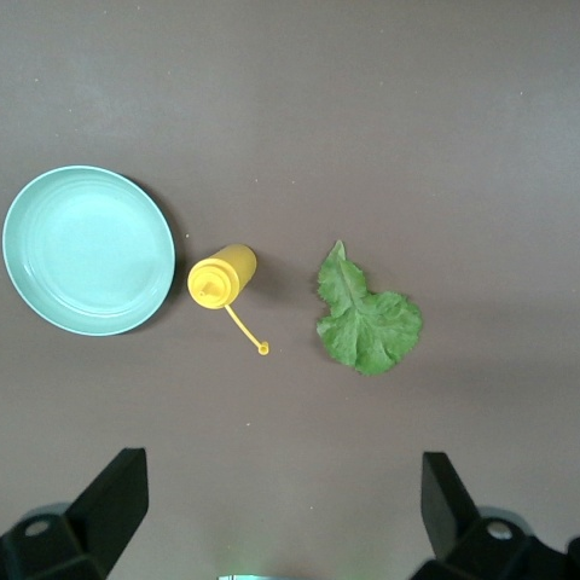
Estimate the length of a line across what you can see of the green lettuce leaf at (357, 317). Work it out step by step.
Real span ≈ 13.7 cm
Edges: (319, 285), (402, 355)
Span in the image = √((402 - 319)² + (355 - 285)²) = 109 px
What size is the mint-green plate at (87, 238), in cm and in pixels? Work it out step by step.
Real span ≈ 19.9 cm
Edges: (25, 187), (151, 313)
Span in the image = √((151 - 25)² + (313 - 187)²) = 178 px
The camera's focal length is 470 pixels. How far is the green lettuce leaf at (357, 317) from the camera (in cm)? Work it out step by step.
Distance from the camera = focal length × real span / span in the image = 470 × 13.7 / 109 = 59.1 cm
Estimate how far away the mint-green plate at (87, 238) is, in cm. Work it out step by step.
Distance from the camera = focal length × real span / span in the image = 470 × 19.9 / 178 = 52.5 cm
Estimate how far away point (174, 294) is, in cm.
57.4
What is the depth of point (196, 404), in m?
0.607
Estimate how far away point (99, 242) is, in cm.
55.5
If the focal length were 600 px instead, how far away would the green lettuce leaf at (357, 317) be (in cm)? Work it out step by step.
Distance from the camera = focal length × real span / span in the image = 600 × 13.7 / 109 = 75.4 cm
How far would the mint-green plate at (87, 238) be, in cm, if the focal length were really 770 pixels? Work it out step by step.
Distance from the camera = focal length × real span / span in the image = 770 × 19.9 / 178 = 86.1 cm
